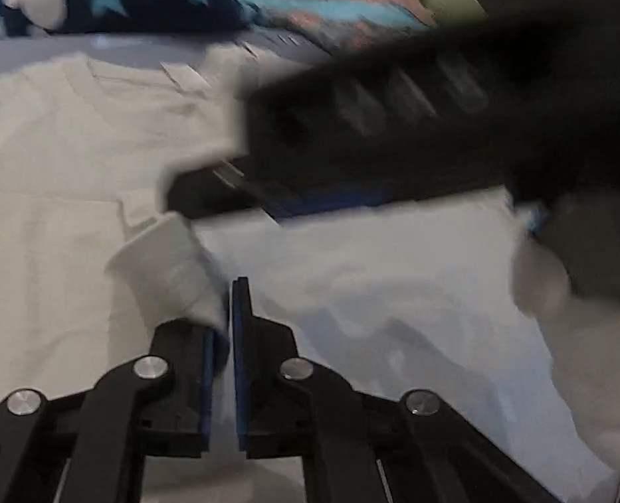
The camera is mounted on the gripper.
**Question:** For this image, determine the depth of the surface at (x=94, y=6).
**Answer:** 0.297m.

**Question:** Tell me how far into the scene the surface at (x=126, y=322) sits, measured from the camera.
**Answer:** 0.159m.

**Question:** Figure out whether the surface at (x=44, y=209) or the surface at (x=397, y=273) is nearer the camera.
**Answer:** The surface at (x=44, y=209).

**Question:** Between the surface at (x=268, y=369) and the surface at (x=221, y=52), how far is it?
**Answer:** 0.278m.

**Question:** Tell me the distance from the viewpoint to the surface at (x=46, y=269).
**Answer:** 0.156m.

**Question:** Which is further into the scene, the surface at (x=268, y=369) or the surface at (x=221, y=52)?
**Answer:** The surface at (x=221, y=52).

